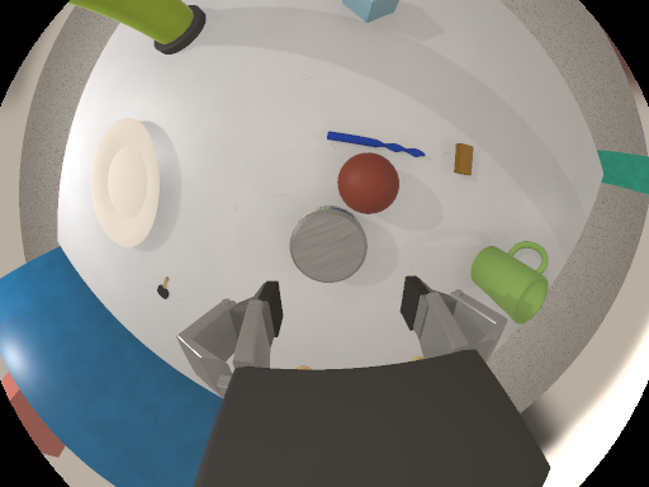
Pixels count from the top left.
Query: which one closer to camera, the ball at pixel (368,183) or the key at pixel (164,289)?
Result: ball
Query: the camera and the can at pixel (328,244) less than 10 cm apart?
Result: No
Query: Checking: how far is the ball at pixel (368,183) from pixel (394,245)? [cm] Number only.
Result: 11.1
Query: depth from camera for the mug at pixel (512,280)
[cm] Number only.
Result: 18.7
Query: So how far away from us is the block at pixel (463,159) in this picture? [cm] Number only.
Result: 21.5
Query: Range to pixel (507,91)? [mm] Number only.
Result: 185
